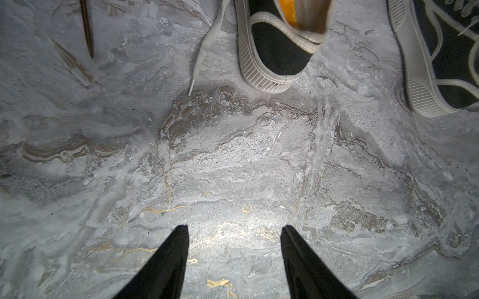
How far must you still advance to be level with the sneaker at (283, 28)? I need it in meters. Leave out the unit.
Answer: 0.119
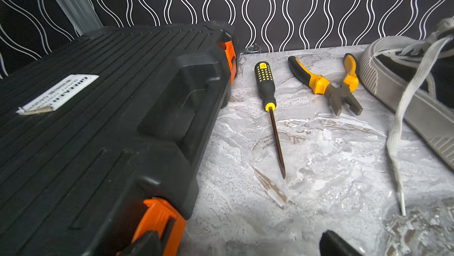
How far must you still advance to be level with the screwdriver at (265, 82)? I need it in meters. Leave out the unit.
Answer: 0.194
